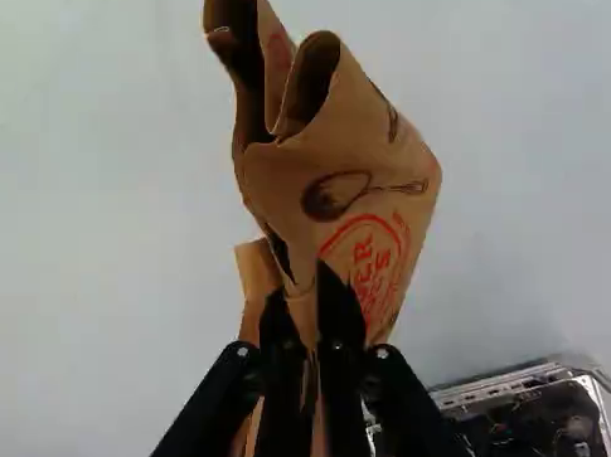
> Is distance camera to pixel <507, 40> smaller than 100 cm?
yes
> I need to know: is pixel <420, 4> nearer the camera than pixel <462, 372> is?
yes
> How far does the camera sit from pixel <40, 155>?
88.9 cm
> Let me know the depth of pixel <221, 76>.
74.7 cm
